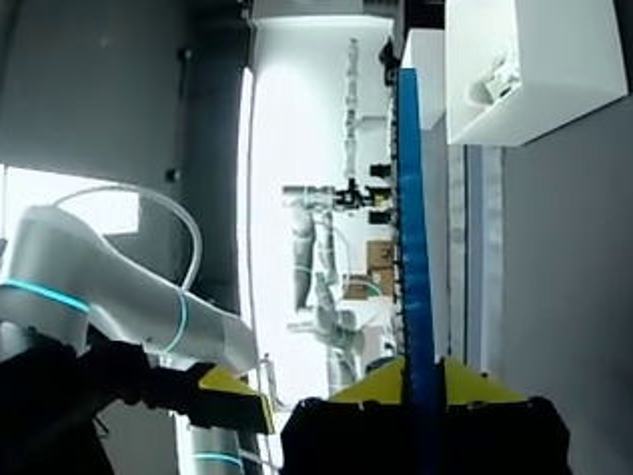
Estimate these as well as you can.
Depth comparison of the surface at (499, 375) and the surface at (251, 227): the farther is the surface at (251, 227).
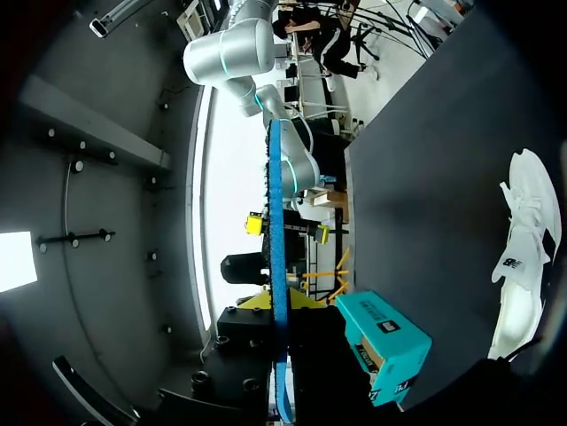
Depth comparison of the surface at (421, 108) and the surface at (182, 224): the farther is the surface at (182, 224).
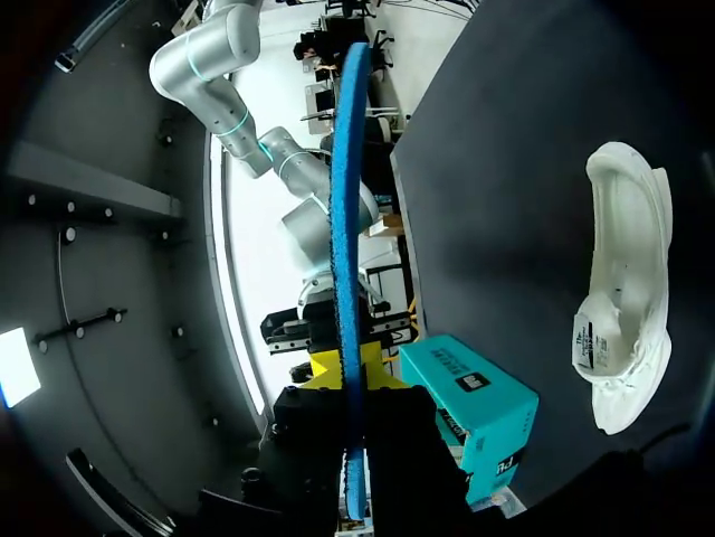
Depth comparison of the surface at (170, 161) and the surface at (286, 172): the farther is the surface at (170, 161).
